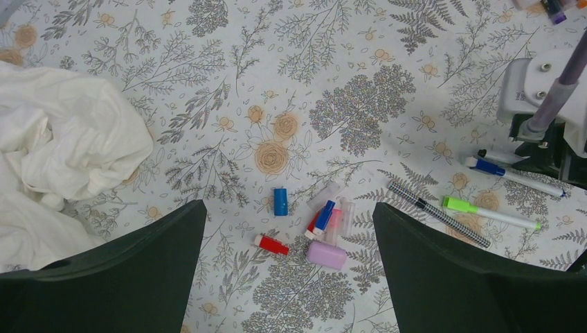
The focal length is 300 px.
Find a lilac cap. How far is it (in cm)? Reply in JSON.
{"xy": [327, 256], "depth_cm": 32.6}
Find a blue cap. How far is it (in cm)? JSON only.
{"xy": [280, 192], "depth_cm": 33.9}
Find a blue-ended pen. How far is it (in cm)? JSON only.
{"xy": [486, 166], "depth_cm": 33.0}
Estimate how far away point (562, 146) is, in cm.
22.5
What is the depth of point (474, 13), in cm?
35.0
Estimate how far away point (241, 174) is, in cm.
35.4
